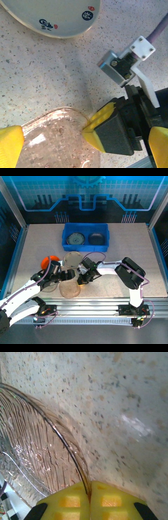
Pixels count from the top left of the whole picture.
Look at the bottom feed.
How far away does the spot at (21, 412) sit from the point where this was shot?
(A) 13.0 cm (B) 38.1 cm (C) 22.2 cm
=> A
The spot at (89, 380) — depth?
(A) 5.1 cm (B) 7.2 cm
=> B
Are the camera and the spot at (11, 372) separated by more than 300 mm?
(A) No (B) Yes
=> A
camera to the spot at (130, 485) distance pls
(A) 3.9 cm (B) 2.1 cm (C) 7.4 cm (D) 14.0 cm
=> C
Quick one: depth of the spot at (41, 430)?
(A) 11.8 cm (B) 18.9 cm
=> A
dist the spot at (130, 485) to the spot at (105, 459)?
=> 2.0 cm
